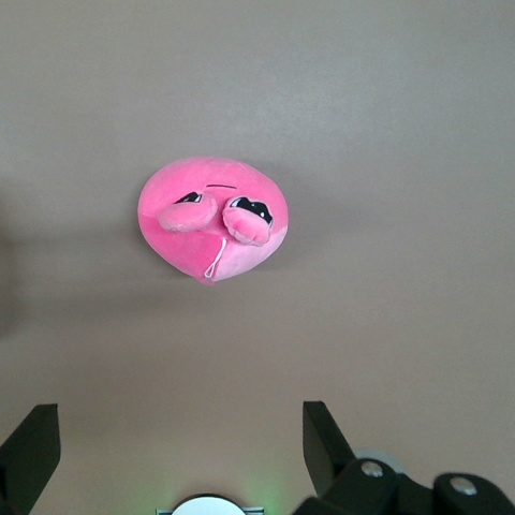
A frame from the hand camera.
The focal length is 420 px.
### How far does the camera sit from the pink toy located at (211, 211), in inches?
Depth: 16.3in.

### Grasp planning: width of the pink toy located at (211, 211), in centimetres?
Somewhere near 17.3cm.

